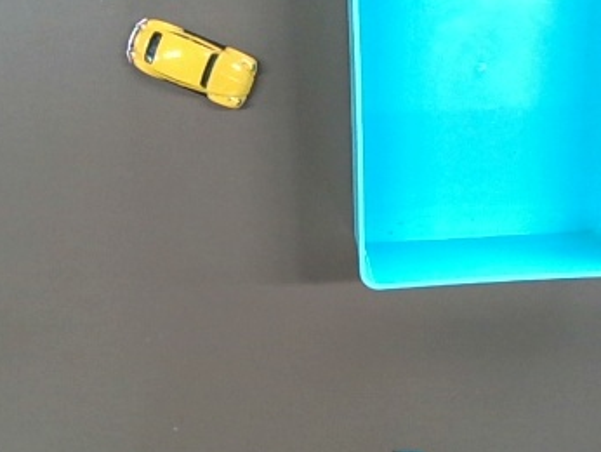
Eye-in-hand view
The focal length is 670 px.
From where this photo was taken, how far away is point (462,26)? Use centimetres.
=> 58.5 centimetres
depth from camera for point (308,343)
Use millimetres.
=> 642 millimetres
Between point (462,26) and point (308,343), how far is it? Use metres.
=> 0.316 metres
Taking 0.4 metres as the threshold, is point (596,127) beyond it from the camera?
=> yes
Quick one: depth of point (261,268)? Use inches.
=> 24.5 inches
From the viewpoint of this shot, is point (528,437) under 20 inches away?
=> no
